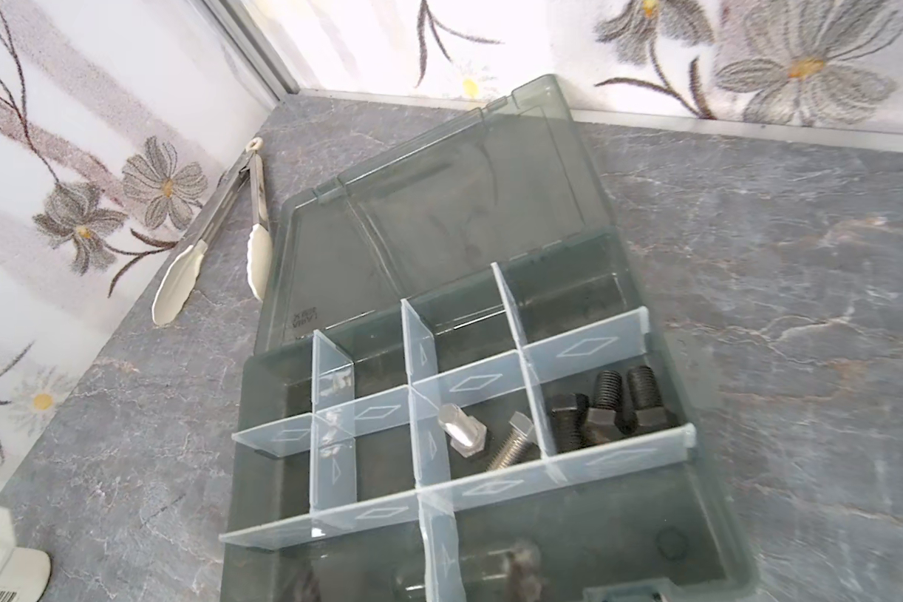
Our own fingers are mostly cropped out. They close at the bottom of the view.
Which direction, left or right, aligns the end effector with the black screw seen at (x=566, y=404)?
right
Is the silver screw seen at (x=517, y=444) beyond where the jaws end up after a 4 inches advance along their pointing direction?
yes
Could you work out how far sideways the hand needs to shift to line up with the silver screw seen at (x=517, y=444)?
2.8 inches right
how far ahead of the gripper tips is the black screw seen at (x=566, y=404) along its axis
7.2 inches
